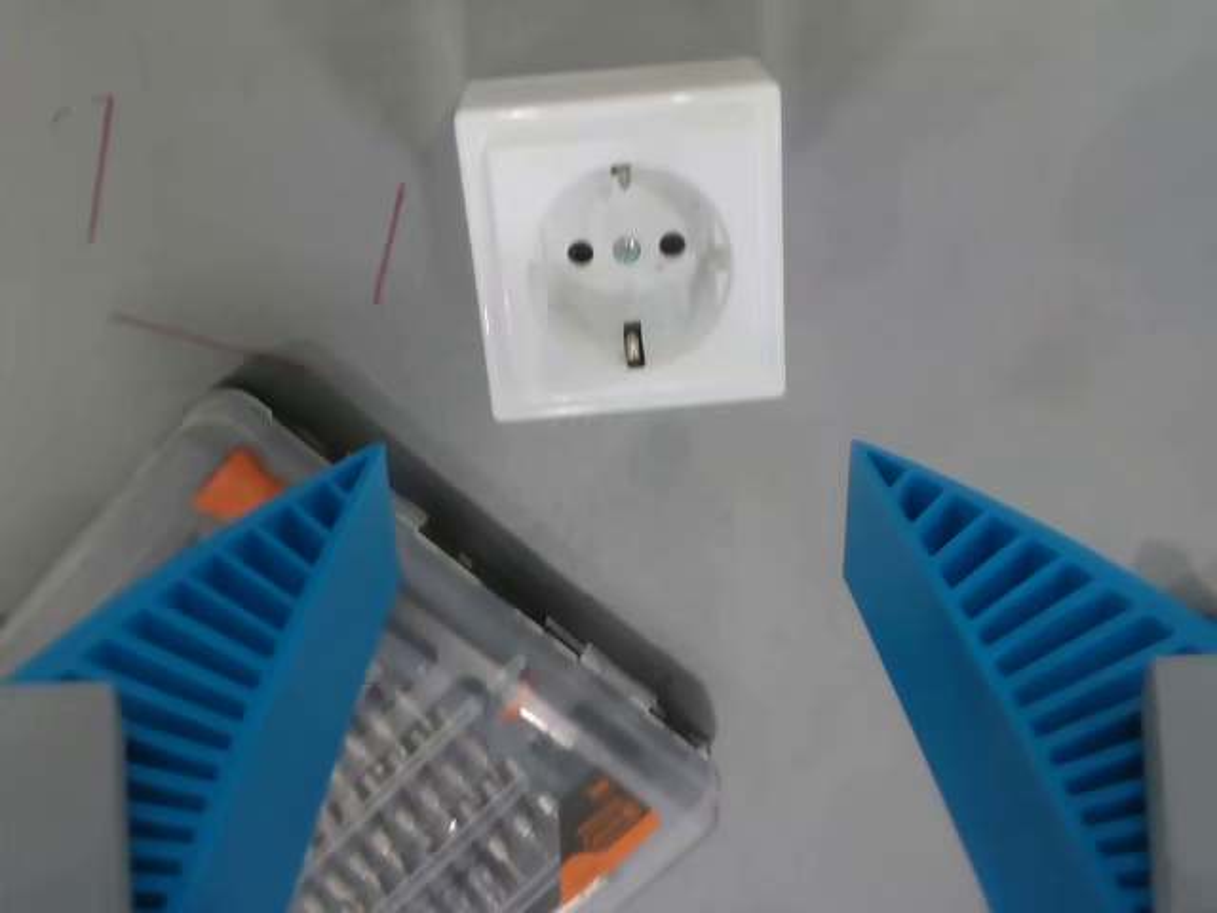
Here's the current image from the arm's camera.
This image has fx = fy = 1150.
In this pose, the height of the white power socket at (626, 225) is 0.048m.
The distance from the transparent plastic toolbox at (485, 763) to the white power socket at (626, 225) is 0.151m.
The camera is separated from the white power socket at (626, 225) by 0.233m.
